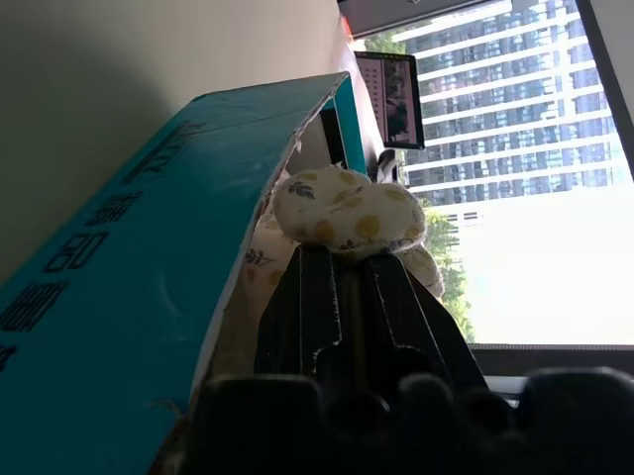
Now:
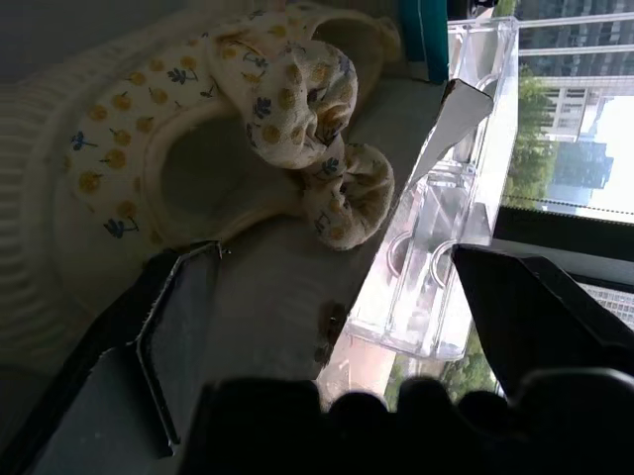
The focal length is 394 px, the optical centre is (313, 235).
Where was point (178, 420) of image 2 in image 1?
on the gripper
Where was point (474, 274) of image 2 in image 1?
on the gripper
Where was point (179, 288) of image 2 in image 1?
on the gripper
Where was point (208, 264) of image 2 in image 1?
on the gripper
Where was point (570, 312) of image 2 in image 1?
on the gripper
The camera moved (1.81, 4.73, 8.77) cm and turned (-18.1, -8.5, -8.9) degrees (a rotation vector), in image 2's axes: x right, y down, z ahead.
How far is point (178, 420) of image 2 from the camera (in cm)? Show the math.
Match in image 1: it moves with the camera, so can't triangulate
Depth ~ 7.0 cm
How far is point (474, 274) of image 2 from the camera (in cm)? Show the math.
Match in image 1: it moves with the camera, so can't triangulate
Depth ~ 9.7 cm
